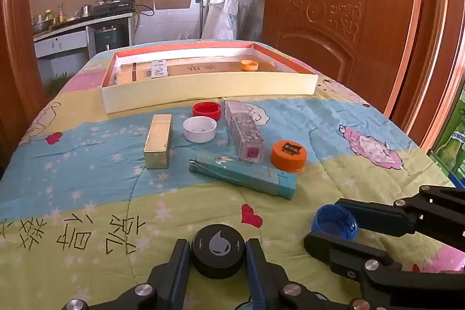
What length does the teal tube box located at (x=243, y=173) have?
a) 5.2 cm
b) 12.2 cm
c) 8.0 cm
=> c) 8.0 cm
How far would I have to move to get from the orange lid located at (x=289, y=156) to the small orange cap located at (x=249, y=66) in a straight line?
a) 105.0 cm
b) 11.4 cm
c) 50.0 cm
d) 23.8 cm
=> d) 23.8 cm
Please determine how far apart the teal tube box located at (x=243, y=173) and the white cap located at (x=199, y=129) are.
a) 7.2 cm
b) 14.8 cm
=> a) 7.2 cm
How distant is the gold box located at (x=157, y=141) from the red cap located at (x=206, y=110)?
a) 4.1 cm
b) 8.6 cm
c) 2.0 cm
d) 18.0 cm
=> b) 8.6 cm
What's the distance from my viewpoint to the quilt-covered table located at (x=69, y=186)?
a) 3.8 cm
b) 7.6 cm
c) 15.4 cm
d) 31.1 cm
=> c) 15.4 cm
